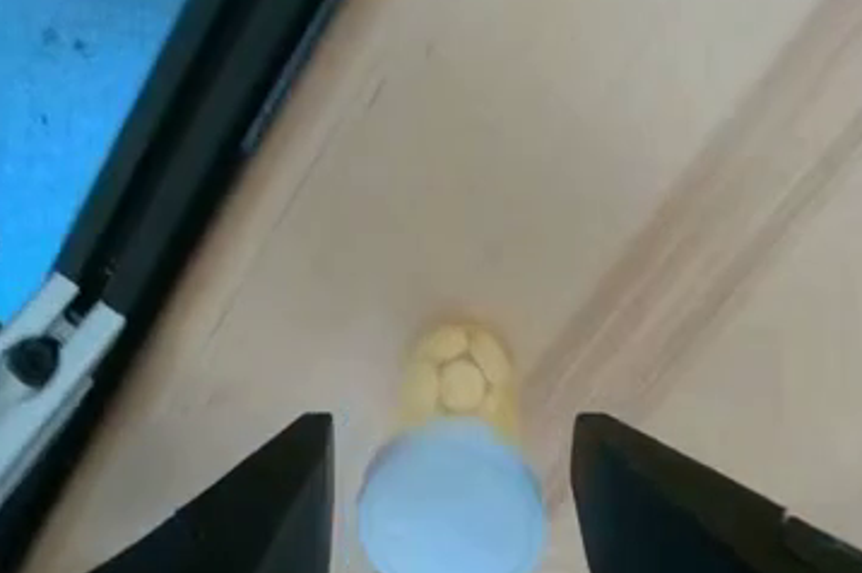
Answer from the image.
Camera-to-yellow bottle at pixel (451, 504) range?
11 centimetres
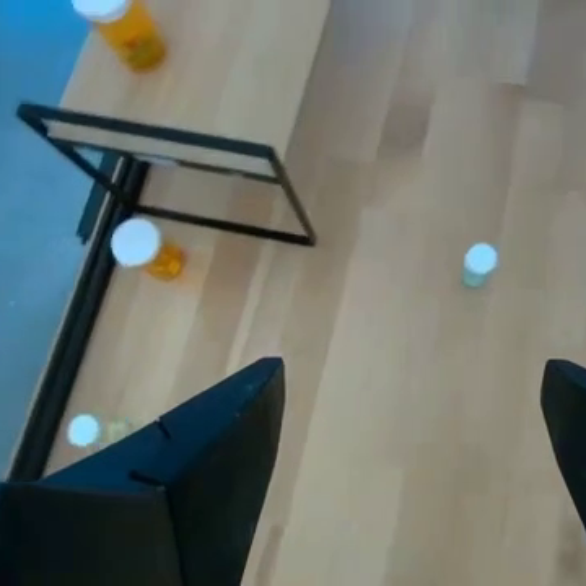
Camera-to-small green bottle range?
46 centimetres
